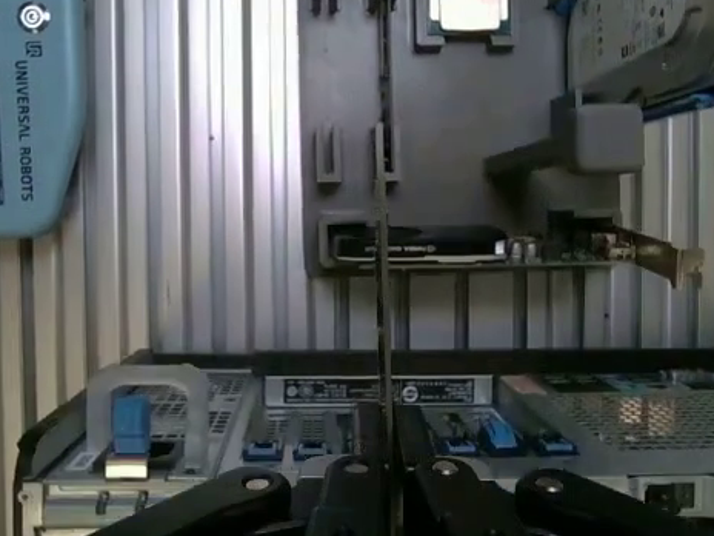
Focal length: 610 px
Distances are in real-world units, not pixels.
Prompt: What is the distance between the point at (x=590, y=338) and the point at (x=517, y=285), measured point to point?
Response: ~6.1 centimeters

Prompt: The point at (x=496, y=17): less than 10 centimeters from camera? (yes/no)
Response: No

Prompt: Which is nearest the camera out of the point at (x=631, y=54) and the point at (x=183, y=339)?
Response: The point at (x=631, y=54)

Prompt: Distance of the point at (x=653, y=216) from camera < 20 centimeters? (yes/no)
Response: No

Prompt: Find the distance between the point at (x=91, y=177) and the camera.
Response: ~37.6 centimeters

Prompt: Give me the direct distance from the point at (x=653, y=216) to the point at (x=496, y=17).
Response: ~17.0 centimeters

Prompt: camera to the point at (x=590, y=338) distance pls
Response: ~41.2 centimeters

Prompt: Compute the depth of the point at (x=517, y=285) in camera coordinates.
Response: ~40.7 centimeters

